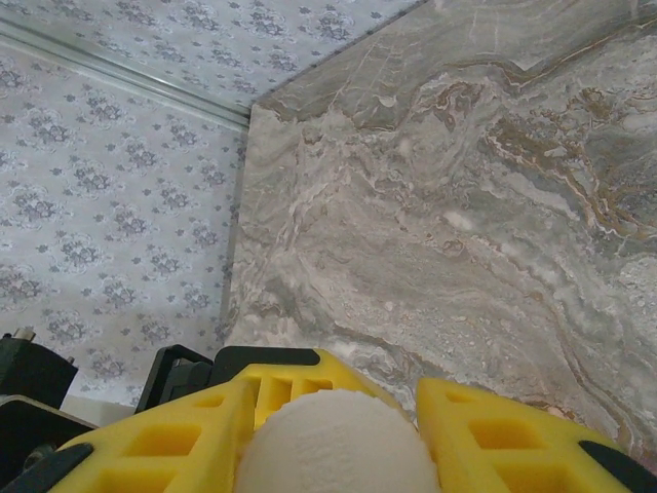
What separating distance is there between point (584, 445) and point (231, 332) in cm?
65.0

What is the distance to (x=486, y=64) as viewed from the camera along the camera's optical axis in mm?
375

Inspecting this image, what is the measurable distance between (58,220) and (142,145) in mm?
178

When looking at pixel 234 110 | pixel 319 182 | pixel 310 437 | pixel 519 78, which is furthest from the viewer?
pixel 234 110

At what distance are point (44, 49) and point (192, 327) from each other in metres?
0.484

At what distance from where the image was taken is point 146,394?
15.3 cm

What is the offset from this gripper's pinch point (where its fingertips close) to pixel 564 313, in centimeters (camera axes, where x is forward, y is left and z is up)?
(20.1, -17.2, -1.4)

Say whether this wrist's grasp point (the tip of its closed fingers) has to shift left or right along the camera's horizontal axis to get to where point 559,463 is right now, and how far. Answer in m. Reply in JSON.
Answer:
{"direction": "right", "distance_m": 0.032}

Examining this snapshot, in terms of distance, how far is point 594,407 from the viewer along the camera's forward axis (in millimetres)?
271

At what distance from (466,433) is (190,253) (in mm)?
712

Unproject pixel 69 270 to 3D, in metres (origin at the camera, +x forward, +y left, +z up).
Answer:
(0.599, 0.393, -0.036)

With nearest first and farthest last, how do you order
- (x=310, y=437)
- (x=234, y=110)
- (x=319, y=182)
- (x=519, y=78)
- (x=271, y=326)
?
(x=310, y=437)
(x=519, y=78)
(x=319, y=182)
(x=271, y=326)
(x=234, y=110)

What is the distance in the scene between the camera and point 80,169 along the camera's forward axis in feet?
2.012

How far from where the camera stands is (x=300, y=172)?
0.583 m

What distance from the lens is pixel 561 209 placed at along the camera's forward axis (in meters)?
0.307

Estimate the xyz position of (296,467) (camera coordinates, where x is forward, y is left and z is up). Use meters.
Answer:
(0.072, 0.006, -0.040)

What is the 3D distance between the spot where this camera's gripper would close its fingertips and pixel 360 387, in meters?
0.037

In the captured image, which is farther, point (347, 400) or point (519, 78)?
point (519, 78)

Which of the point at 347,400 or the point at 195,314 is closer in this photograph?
the point at 347,400

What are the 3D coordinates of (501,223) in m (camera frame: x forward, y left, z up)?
(0.342, -0.147, 0.020)

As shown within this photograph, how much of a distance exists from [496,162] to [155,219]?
555 millimetres

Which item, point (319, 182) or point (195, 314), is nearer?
point (319, 182)

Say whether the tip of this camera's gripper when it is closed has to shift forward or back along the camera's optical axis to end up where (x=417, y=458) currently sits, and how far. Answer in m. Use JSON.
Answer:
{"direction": "back", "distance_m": 0.019}

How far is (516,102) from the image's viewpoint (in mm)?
347

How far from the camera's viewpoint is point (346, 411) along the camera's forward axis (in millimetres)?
80

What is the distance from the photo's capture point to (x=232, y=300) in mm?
681

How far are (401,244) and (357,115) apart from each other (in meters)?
0.188
